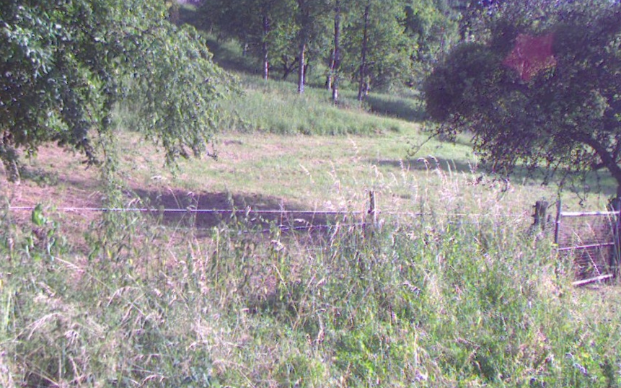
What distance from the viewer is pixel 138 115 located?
7771mm

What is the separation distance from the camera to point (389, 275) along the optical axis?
666 centimetres

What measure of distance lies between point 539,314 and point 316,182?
16070 millimetres

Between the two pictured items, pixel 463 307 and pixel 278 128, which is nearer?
pixel 463 307

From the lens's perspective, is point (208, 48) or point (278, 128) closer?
point (208, 48)

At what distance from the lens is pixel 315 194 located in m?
20.8

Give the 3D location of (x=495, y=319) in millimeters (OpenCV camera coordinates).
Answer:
(1700, 1138, 7084)

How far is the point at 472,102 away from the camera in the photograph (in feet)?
56.6

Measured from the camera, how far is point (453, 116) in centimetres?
2038

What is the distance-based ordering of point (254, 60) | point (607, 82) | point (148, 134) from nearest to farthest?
point (148, 134) → point (607, 82) → point (254, 60)

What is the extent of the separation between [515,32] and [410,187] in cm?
766

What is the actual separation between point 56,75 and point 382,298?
4.30m

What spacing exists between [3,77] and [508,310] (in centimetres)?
610

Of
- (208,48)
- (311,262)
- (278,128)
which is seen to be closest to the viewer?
(311,262)

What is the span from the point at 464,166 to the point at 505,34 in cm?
1397

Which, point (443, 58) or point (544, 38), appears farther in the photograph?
point (443, 58)

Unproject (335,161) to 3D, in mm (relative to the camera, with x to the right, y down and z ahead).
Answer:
(890, -1234, 28572)

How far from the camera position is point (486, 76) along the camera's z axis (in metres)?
17.6

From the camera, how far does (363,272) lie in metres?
6.43

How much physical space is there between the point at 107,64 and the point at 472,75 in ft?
35.3

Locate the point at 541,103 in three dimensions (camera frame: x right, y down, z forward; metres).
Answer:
(4.97, -1.91, 16.82)

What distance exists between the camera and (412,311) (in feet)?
22.4

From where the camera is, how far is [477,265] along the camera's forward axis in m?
8.16
